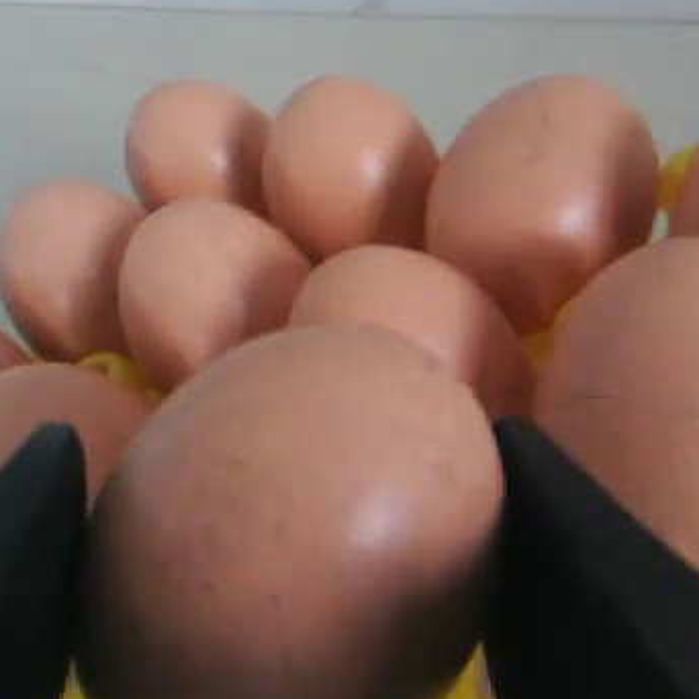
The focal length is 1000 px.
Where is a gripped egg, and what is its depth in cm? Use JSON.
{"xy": [289, 546], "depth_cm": 8.9}
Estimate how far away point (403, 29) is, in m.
0.399
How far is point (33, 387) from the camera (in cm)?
18.6
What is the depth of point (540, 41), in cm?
35.0
